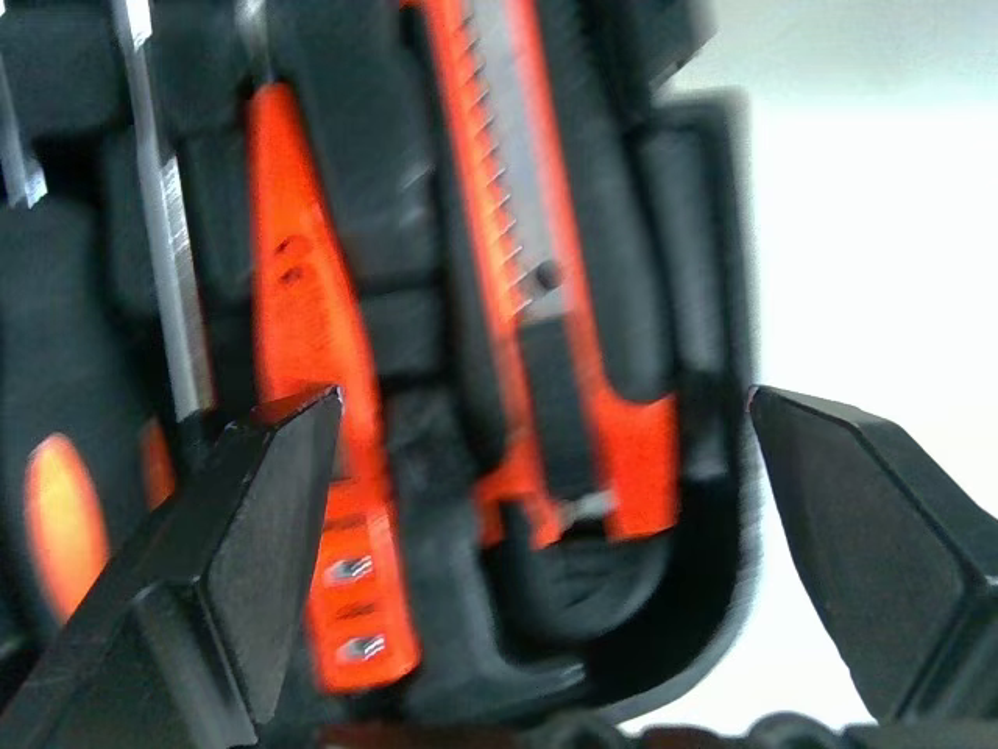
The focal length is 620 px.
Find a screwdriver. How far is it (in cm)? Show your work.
Position in the image: (314, 342)
Opposite edges: (256, 354), (364, 332)
Apparent span = √((364 - 256)² + (354 - 332)²) = 110 px
True span ≈ 1.8 cm
Depth = focal length · true span / apparent span = 620 · 1.8 / 110 = 10.1 cm
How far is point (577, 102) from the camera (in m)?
0.10
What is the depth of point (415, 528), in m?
0.10
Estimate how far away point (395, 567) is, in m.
0.10
